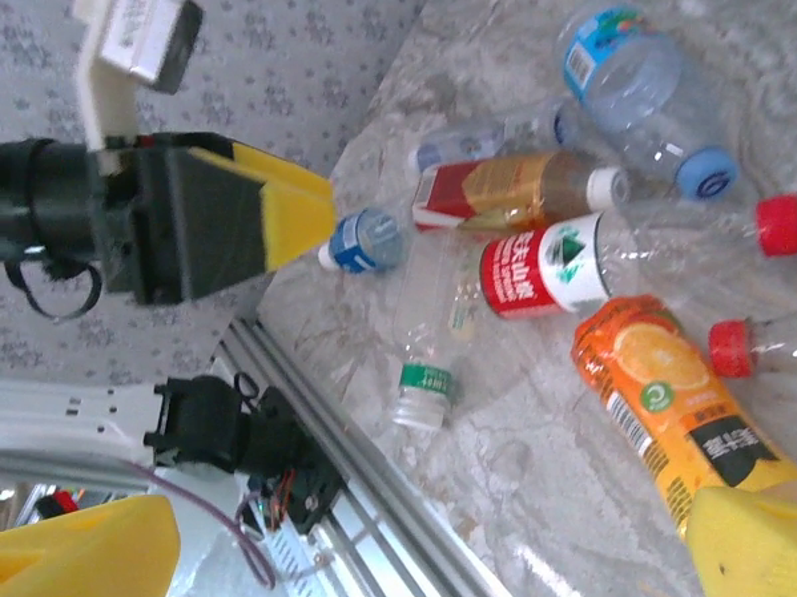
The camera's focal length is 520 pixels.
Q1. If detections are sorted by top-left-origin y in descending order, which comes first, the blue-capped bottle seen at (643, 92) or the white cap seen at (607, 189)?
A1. The white cap

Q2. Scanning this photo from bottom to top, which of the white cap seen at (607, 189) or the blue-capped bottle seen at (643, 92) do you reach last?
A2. The blue-capped bottle

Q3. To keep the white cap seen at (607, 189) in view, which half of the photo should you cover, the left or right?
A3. Left

